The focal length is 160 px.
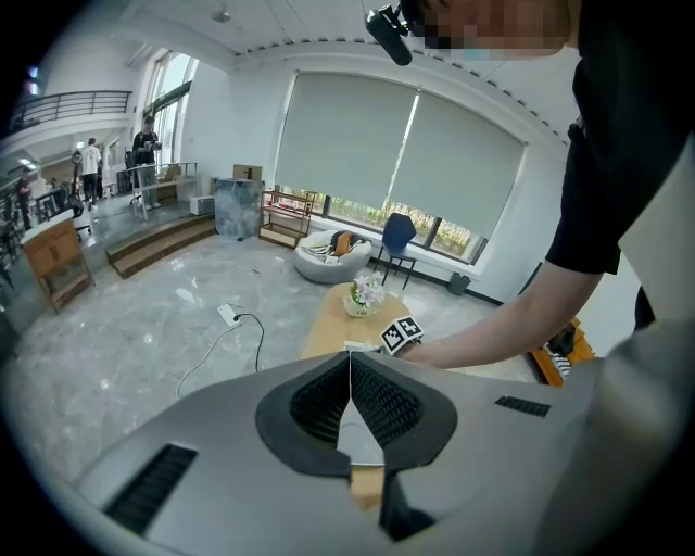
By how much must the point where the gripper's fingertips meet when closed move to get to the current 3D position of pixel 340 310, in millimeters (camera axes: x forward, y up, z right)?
(704, -127, -48)

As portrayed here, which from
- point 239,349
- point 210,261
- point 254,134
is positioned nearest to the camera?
point 239,349

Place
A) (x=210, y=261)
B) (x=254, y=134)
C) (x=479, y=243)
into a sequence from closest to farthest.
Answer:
(x=210, y=261) → (x=254, y=134) → (x=479, y=243)

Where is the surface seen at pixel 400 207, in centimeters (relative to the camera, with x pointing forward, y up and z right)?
(231.9, 100.7, 78.2)

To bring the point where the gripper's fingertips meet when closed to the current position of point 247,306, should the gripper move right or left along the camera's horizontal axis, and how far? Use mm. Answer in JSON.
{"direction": "left", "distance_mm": 852}

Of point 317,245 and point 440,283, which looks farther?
point 440,283

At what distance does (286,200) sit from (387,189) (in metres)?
1.654

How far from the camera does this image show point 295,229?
2.433 m

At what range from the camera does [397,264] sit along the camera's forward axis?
241.9 centimetres

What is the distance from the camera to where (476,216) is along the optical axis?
202.8 cm

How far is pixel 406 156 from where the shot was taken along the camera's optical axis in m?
1.870

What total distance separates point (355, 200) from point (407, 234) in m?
0.906

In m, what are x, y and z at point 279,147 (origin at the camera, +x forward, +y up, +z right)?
(2.039, 1.962, -1.058)

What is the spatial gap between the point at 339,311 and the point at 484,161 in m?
2.774

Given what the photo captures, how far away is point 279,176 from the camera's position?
227.6cm

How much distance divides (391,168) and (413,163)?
0.308m

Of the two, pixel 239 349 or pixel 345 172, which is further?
pixel 345 172

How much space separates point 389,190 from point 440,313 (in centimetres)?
178.3

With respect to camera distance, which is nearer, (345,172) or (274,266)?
(274,266)

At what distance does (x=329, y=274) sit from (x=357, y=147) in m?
1.796

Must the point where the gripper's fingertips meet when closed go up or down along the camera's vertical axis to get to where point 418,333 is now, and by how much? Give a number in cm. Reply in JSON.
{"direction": "down", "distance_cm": 10.0}

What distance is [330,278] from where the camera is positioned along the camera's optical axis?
1.693 meters

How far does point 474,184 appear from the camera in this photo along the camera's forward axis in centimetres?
182.0

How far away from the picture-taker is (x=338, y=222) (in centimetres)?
254.3

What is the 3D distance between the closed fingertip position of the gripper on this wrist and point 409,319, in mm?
358

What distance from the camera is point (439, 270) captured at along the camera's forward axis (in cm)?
235.0

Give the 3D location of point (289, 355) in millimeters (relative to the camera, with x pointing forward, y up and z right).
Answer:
(995, -544, -394)
